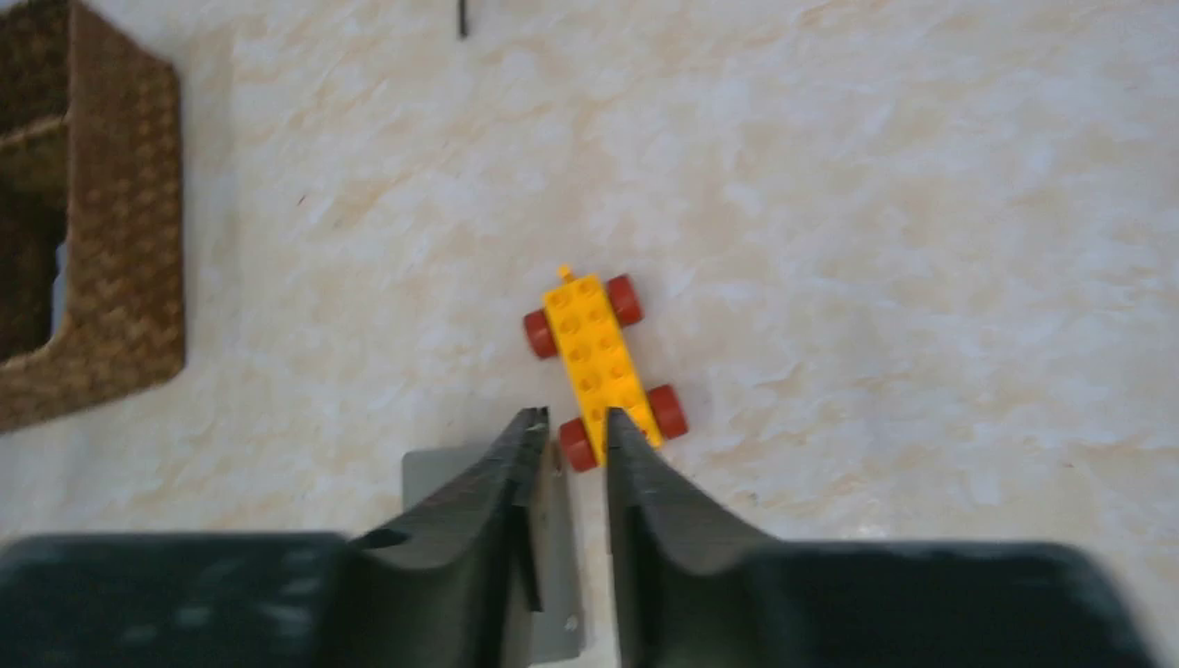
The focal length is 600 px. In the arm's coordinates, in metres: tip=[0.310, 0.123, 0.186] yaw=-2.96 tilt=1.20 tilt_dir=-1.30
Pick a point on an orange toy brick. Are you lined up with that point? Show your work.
Orange toy brick: pixel (574, 327)
Spot straight below the gripper: (654, 483)
Gap right in the picture: about -0.034 m
Gap up in the picture: about 0.074 m
Picture right, in the arm's axes = (cos(yaw), sin(yaw)) = (cos(-2.96), sin(-2.96)) = (-0.984, -0.181)
Picture up, in the arm's axes = (-sin(yaw), cos(yaw)) = (0.181, -0.984)
Move = gap right * picture right + gap up * picture up = -0.034 * (-0.984, -0.181) + 0.074 * (0.181, -0.984) = (0.047, -0.067) m
New position = tip + move = (0.310, 0.123) + (0.047, -0.067) = (0.357, 0.056) m
Distance to move = sqrt(0.047^2 + (-0.067)^2) = 0.082 m
Lined up (within 0.02 m)? 0.082 >= 0.02, so no
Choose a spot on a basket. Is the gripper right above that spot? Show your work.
Basket: pixel (88, 89)
Spot straight below the gripper: (654, 483)
Gap right in the picture: about -0.334 m
Gap up in the picture: about 0.234 m
Picture right, in the arm's axes = (cos(yaw), sin(yaw)) = (cos(-2.96), sin(-2.96)) = (-0.984, -0.181)
Picture up, in the arm's axes = (-sin(yaw), cos(yaw)) = (0.181, -0.984)
Move = gap right * picture right + gap up * picture up = -0.334 * (-0.984, -0.181) + 0.234 * (0.181, -0.984) = (0.371, -0.170) m
New position = tip + move = (0.310, 0.123) + (0.371, -0.170) = (0.681, -0.047) m
Distance to move = sqrt(0.371^2 + (-0.170)^2) = 0.408 m
Lined up (within 0.02 m)? 0.408 >= 0.02, so no
